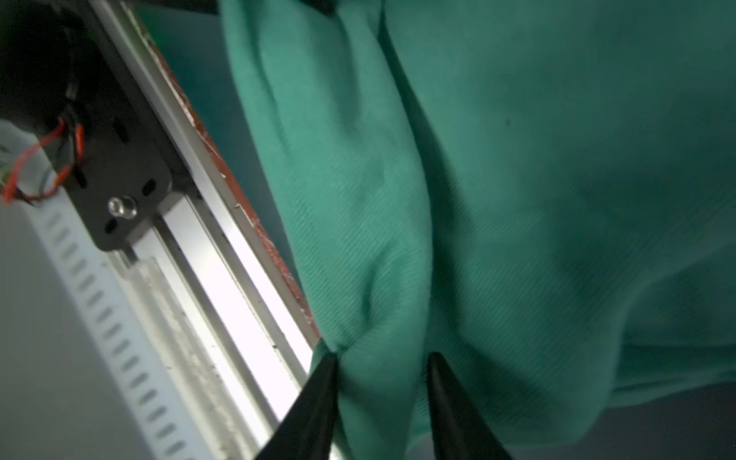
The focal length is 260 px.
1. By how much, and which way, is the pants @ <517, 190> off to the side of the gripper? I need it in inches. Round it.
2 inches to the right.
2. Would the gripper still be short of the pants @ <517, 190> after advancing 0.7 inches in the direction it points?
Yes.
